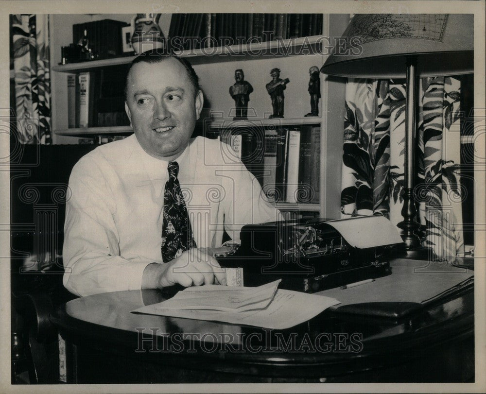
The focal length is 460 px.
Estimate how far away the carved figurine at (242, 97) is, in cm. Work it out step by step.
Edges: (244, 73), (234, 119)
True size ~ 17.6 cm
Size in pixels = sqrt((244 - 234)**2 + (119 - 73)**2) = 47 px
Depth = focal length * true size / size in pixels = 460 * 17.6 / 47 = 172.3 cm
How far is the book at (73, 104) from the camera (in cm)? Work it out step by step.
Edges: (72, 74), (72, 128)
True size ~ 24.6 cm
Size in pixels = 128 - 74 = 54 px
Depth = focal length * true size / size in pixels = 460 * 24.6 / 54 = 209.6 cm
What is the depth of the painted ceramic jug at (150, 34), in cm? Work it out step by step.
Edges: (139, 13), (139, 54)
True size ~ 15.8 cm
Size in pixels = 54 - 13 = 41 px
Depth = focal length * true size / size in pixels = 460 * 15.8 / 41 = 177.3 cm
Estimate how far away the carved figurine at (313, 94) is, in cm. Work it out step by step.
Edges: (316, 66), (311, 116)
True size ~ 18.1 cm
Size in pixels = sqrt((316 - 311)**2 + (116 - 66)**2) = 50 px
Depth = focal length * true size / size in pixels = 460 * 18.1 / 50 = 166.5 cm
